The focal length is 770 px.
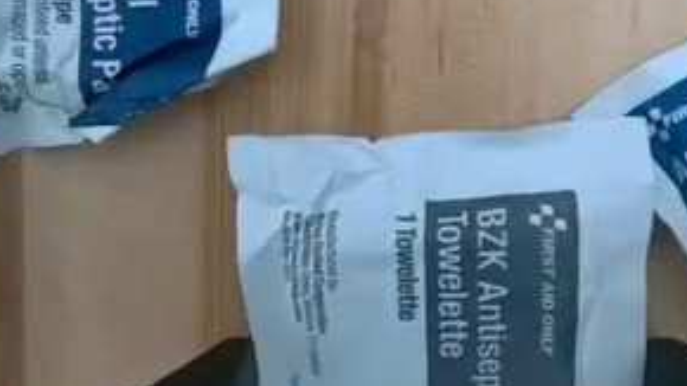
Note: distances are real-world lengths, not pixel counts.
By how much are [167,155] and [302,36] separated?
0.079ft

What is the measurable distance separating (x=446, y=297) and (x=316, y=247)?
0.72 inches

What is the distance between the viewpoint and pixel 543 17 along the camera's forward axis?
0.327ft

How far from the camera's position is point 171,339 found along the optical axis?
0.109 metres

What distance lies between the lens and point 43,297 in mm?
110

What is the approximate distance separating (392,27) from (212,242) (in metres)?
0.038

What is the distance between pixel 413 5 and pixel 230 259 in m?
0.042

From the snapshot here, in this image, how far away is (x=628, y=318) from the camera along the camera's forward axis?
0.323ft

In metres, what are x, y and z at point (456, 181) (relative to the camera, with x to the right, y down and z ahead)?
(0.015, -0.001, 0.099)

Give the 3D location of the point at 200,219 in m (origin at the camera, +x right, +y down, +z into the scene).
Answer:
(-0.019, 0.004, 0.107)

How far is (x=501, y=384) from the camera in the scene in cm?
10.0

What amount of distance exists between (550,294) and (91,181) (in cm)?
6.4

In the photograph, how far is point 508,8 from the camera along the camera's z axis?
0.100 m

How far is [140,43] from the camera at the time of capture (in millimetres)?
100

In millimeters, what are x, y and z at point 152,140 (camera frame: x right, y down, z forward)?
(-26, -7, 106)

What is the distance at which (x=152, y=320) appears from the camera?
10.9cm

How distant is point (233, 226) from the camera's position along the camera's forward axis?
0.349 feet

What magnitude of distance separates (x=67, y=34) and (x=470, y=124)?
0.052 metres
